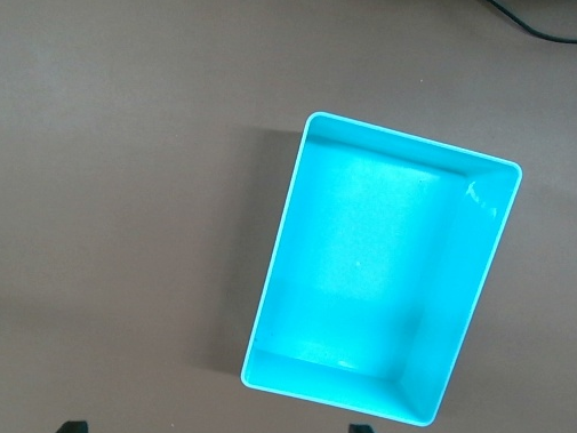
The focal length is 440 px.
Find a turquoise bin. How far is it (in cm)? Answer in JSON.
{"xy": [394, 215], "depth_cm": 57.9}
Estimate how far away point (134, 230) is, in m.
0.588
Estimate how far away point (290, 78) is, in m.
0.548
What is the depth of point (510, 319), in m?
0.608
